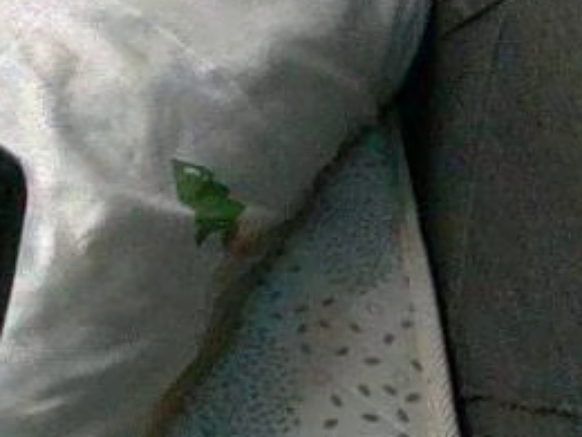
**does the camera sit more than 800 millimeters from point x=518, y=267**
no

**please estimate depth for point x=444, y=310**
It's about 55.3 centimeters away.

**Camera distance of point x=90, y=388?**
Estimated at 35.8 centimeters.

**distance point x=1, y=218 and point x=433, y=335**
Close to 46.2 centimeters.

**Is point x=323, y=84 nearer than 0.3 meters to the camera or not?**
no

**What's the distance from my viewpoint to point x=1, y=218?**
Roughly 9.2 centimeters.

